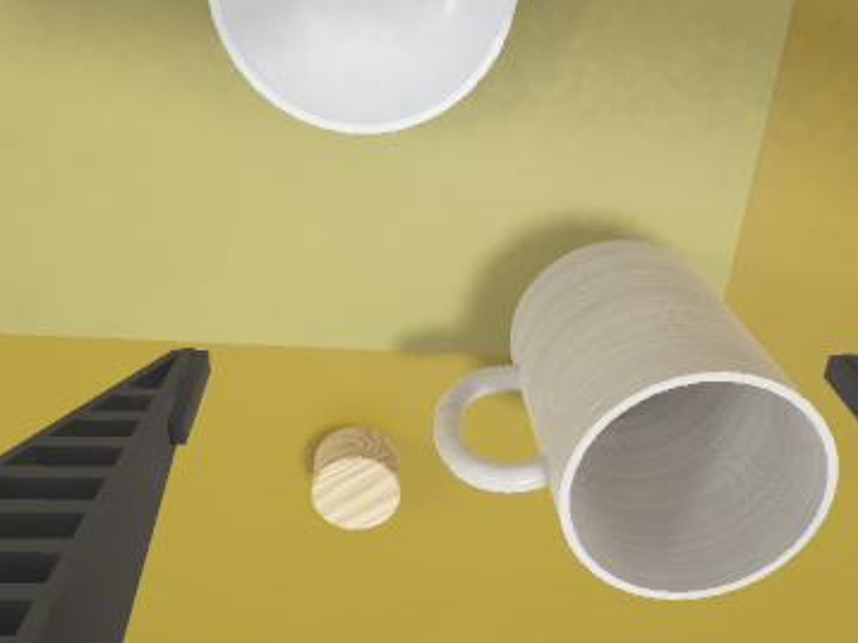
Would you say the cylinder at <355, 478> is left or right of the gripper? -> left
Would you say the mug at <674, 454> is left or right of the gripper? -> right
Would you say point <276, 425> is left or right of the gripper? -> left
